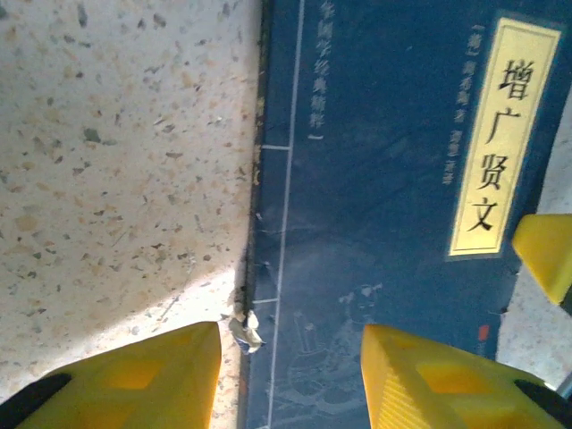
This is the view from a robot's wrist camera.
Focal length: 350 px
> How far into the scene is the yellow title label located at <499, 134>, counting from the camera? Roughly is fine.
~14 cm.
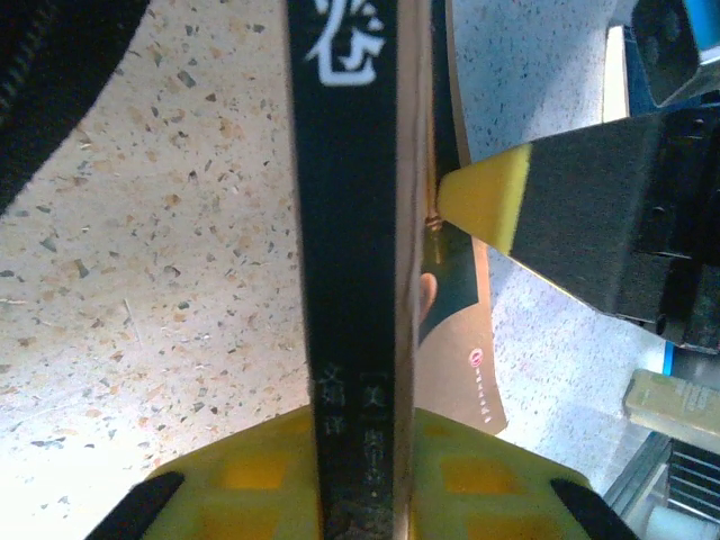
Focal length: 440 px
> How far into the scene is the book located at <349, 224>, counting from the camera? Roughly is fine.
~5 cm.
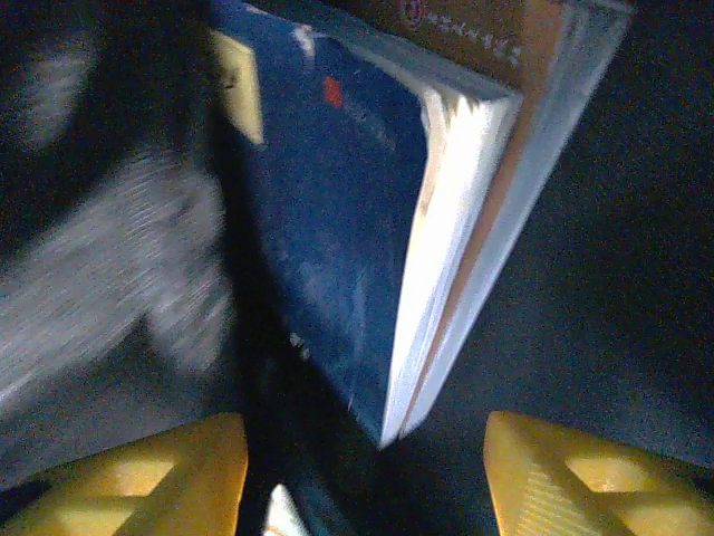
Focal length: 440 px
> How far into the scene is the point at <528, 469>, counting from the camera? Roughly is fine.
~7 cm.
